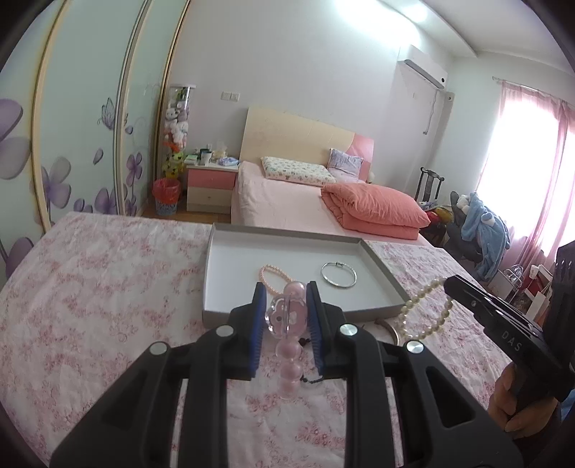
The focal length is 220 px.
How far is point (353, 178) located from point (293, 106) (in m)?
1.005

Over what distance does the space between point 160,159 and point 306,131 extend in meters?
1.515

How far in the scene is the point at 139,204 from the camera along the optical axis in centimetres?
165.1

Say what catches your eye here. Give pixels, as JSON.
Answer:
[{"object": "bedspread", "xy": [90, 288]}]

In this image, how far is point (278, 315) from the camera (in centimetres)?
11.7

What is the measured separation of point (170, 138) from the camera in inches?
66.78

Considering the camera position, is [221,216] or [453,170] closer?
[221,216]

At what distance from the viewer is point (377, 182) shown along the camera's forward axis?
8.907 ft

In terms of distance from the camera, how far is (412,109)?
2.252 meters

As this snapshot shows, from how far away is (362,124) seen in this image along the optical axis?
2.252 m

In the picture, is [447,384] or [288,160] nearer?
[447,384]

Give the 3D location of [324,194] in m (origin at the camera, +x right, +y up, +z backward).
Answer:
(0.295, 0.317, -1.701)

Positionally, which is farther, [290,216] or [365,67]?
[365,67]

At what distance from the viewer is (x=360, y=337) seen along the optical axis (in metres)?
0.071

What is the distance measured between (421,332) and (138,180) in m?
2.034

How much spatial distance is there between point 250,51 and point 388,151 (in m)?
2.041

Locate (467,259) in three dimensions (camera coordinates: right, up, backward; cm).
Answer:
(174.5, -23.1, -159.1)

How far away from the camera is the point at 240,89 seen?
1.791 meters
